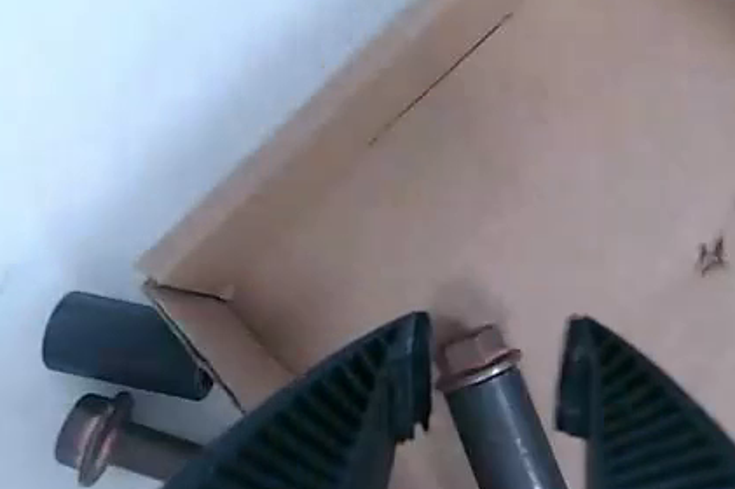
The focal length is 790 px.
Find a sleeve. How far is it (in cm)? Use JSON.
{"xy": [124, 344], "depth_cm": 17.4}
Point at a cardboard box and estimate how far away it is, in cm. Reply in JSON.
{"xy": [482, 18], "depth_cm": 19.3}
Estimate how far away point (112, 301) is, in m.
0.18
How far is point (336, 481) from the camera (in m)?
0.10
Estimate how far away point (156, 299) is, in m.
0.15
